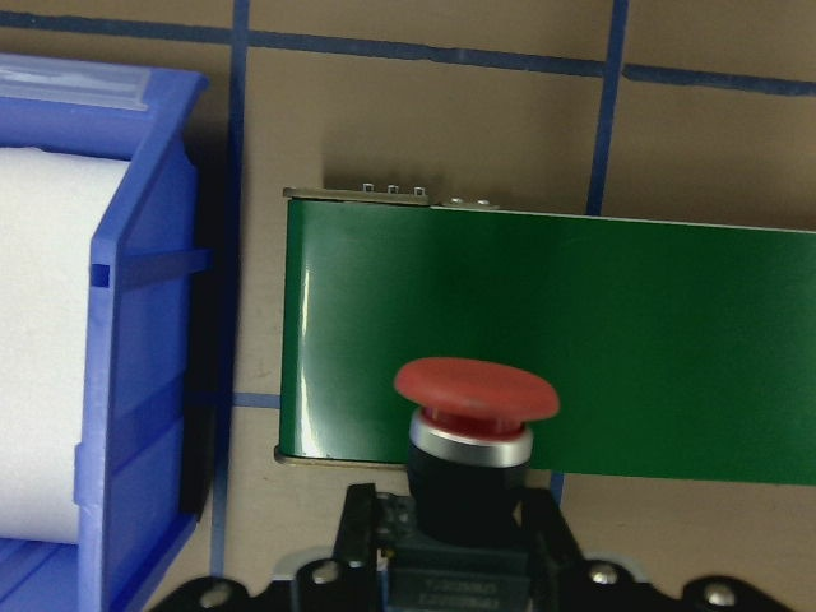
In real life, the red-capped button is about 1.9 inches long.
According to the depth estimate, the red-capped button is 6.4 inches from the camera.
